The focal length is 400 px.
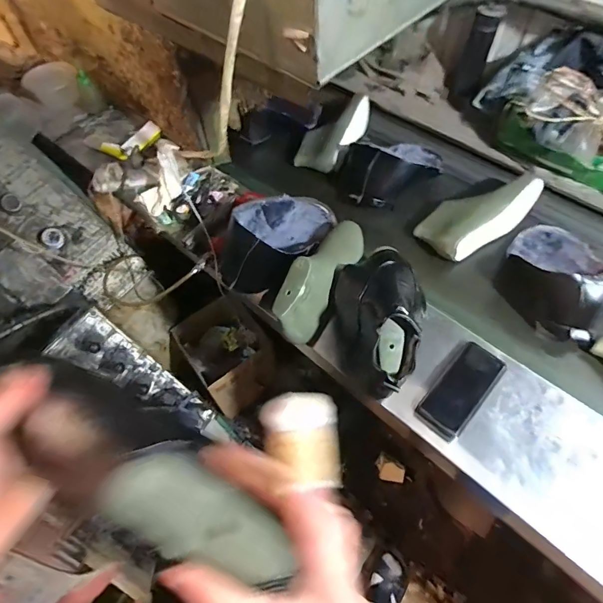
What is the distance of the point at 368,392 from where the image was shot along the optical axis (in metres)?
0.66

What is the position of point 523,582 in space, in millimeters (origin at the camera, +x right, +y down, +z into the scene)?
(645, 816, 1159)

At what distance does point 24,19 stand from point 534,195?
7.282 feet

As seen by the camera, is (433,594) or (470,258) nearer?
(470,258)

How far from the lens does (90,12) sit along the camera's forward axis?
107.9cm

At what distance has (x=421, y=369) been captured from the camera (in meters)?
0.72

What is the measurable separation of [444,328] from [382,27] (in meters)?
0.50

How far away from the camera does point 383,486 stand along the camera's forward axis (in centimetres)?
135.5

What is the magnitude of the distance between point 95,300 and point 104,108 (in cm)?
80.0

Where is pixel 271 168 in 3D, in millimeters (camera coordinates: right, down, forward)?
(-94, -413, 1244)

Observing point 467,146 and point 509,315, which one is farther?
point 467,146

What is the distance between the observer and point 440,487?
1.29m

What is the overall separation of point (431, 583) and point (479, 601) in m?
0.14

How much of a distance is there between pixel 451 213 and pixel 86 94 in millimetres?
1295

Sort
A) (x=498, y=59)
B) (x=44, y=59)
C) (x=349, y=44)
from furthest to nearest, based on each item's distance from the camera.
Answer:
(x=44, y=59) > (x=498, y=59) > (x=349, y=44)

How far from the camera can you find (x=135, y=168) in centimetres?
107.6

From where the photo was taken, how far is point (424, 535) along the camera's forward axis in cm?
125.7

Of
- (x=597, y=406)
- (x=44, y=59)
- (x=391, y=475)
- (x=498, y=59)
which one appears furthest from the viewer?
(x=44, y=59)

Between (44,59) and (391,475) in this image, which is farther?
(44,59)

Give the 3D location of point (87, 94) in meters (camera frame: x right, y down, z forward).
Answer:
(-0.740, -0.715, 1.379)

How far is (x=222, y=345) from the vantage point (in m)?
1.47

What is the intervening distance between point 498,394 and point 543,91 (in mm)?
694

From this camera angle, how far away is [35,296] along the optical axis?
946 millimetres
